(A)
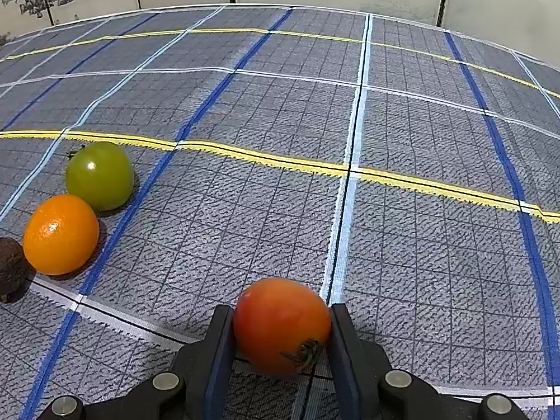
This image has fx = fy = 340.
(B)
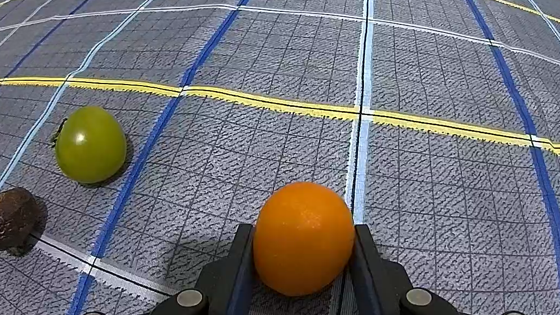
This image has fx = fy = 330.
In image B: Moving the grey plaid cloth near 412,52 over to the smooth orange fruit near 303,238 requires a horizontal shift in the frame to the left.
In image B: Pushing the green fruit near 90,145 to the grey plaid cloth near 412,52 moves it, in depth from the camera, farther
